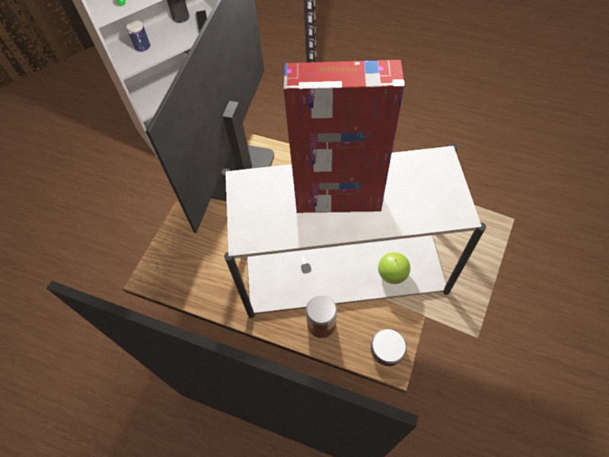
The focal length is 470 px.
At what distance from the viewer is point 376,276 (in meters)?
1.263

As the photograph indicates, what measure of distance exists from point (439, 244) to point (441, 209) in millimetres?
357

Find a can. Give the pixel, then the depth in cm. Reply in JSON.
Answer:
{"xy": [321, 316], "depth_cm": 111.5}

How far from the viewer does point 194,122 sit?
1.070 metres

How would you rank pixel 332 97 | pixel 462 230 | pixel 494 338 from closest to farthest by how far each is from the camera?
1. pixel 332 97
2. pixel 462 230
3. pixel 494 338

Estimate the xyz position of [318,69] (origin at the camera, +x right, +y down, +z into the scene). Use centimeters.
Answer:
(2.1, -24.1, 71.9)

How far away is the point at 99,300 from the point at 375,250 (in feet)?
2.303

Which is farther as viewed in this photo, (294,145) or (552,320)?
(552,320)

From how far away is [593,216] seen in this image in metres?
2.327

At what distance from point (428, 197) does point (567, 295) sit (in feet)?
4.908

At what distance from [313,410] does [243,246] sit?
44.1 centimetres

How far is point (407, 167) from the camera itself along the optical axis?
1.046m

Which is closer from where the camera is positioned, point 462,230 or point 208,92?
point 462,230

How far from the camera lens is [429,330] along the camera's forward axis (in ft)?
6.794

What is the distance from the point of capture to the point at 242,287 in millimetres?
1069

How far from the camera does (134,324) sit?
3.309ft

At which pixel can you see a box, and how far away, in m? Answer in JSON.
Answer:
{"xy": [342, 132], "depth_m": 0.783}

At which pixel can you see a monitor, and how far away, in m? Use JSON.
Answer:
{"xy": [211, 110], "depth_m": 1.149}

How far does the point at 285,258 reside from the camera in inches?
51.22

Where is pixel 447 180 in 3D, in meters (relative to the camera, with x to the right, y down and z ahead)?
(0.307, -0.102, 1.022)
